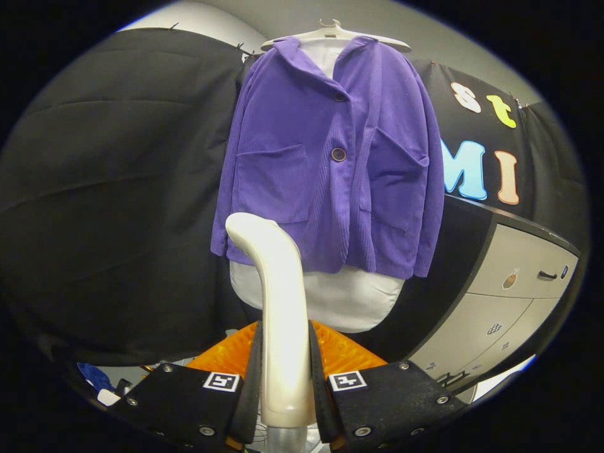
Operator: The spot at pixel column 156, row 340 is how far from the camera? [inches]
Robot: 26 inches.
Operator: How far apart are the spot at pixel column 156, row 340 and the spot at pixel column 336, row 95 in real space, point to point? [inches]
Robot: 49 inches.
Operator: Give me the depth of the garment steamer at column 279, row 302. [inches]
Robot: 5 inches.
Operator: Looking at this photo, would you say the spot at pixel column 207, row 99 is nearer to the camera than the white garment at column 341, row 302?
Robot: No.
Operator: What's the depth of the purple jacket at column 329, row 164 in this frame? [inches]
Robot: 11 inches.
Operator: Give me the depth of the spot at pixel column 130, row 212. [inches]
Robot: 23 inches.
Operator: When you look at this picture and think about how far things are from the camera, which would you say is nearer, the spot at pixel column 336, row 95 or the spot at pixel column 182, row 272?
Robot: The spot at pixel column 336, row 95.
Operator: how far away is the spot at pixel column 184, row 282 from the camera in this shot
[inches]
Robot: 31 inches.
